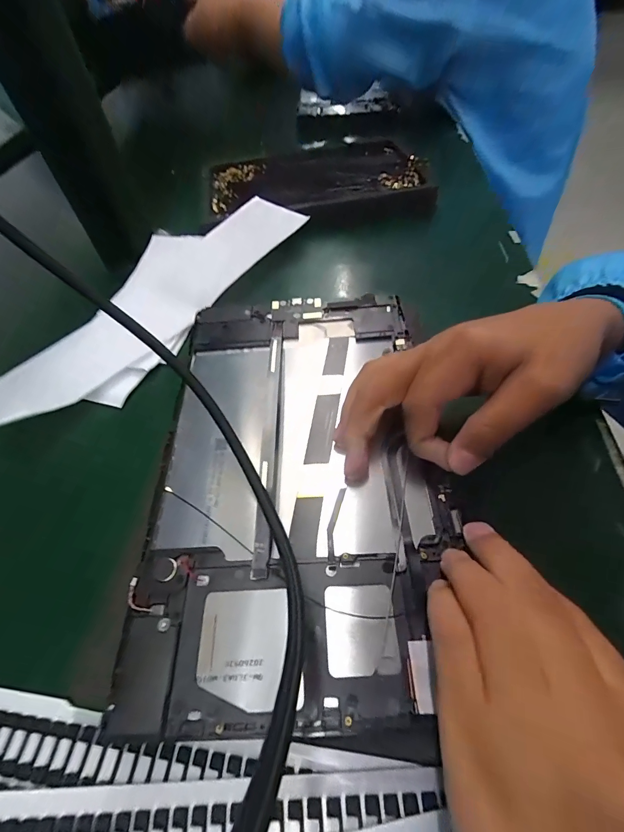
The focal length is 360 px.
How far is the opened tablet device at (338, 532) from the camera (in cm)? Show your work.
Opposite edges: (296, 298), (296, 736)
Real size ≈ 23.7 cm
Size in the image = 736 − 298 = 438 px
Distance from the camera = focal length × real size / size in the image = 360 × 23.7 / 438 = 19.5 cm
